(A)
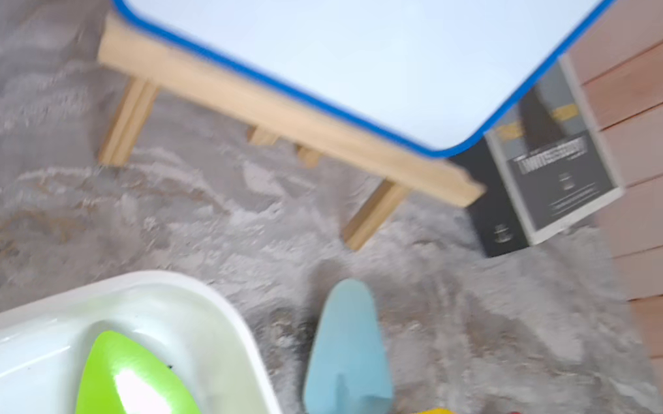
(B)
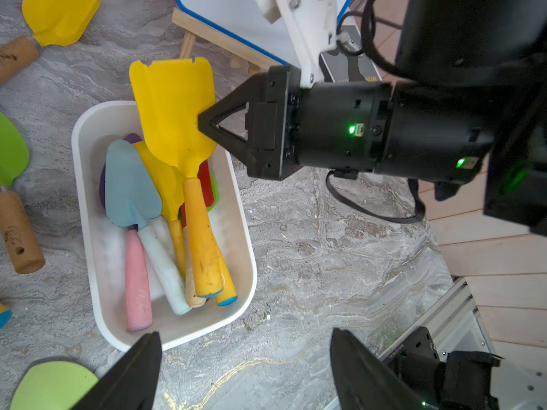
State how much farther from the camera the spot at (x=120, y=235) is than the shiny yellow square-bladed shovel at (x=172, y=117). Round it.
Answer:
Taking the shiny yellow square-bladed shovel at (x=172, y=117) as the reference, the spot at (x=120, y=235) is farther away by 7cm.
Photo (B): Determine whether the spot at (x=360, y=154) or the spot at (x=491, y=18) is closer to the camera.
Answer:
Between the spot at (x=360, y=154) and the spot at (x=491, y=18), the one that comes first in depth is the spot at (x=491, y=18).
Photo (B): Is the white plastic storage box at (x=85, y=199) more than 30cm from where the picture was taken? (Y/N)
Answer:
N.
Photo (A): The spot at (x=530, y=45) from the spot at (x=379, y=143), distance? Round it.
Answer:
The segment joining the spot at (x=530, y=45) and the spot at (x=379, y=143) has a length of 8cm.
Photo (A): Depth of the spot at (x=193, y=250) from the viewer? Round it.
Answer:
The spot at (x=193, y=250) appears at a camera distance of 26cm.
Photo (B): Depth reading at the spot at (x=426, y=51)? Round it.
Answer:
The distance from the camera to the spot at (x=426, y=51) is 11cm.
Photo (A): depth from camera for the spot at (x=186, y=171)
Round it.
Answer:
As far as I can tell, the spot at (x=186, y=171) is 27cm from the camera.
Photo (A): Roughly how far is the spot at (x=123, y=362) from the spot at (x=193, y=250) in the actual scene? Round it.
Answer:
A string stretched from the spot at (x=123, y=362) to the spot at (x=193, y=250) would measure 8cm.
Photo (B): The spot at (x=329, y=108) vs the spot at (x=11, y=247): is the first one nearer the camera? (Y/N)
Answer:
Y.
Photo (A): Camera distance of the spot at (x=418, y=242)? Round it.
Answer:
The distance from the camera to the spot at (x=418, y=242) is 38cm.
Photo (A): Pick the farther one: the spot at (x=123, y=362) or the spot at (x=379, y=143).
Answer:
Of the two, the spot at (x=123, y=362) and the spot at (x=379, y=143), the farther is the spot at (x=379, y=143).
